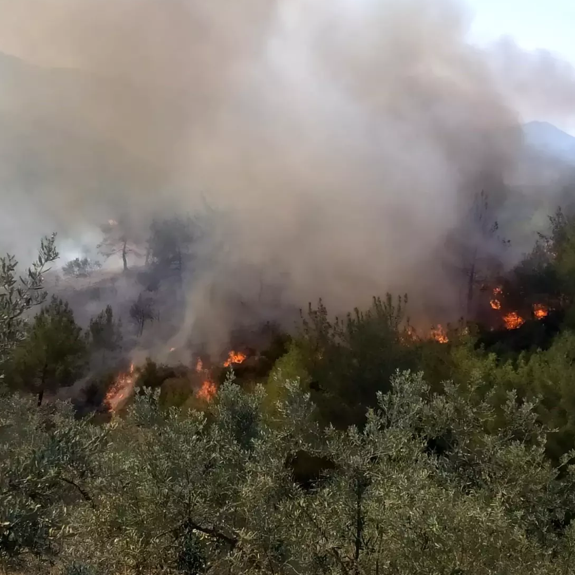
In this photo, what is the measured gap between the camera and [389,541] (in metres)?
3.82

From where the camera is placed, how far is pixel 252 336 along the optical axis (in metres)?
27.9

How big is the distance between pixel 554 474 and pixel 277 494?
15.8 feet

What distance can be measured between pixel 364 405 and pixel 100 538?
24.1 ft

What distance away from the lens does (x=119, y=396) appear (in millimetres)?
25649

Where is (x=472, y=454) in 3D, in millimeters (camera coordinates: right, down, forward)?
(2381, 2154, 6223)

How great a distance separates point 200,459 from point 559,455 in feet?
26.4

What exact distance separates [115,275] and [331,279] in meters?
15.6

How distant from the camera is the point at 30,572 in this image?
6.10 metres

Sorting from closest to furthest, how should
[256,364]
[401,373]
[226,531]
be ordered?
[226,531]
[401,373]
[256,364]

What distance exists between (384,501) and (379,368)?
7.99 m

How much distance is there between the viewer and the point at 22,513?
326cm

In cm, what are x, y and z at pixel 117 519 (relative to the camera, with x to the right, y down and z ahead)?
(-180, 246, 506)

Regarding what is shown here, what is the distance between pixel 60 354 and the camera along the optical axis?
1844 cm

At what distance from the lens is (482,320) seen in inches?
844

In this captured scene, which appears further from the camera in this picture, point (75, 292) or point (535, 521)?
point (75, 292)

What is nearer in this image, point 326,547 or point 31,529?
point 31,529

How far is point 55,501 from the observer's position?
4625 millimetres

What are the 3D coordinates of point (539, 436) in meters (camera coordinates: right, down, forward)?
(3.55, 2.10, 6.82)

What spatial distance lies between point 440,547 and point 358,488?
0.82 meters

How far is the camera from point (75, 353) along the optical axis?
62.7 ft

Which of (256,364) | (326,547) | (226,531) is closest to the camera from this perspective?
(326,547)

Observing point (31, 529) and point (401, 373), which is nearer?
point (31, 529)
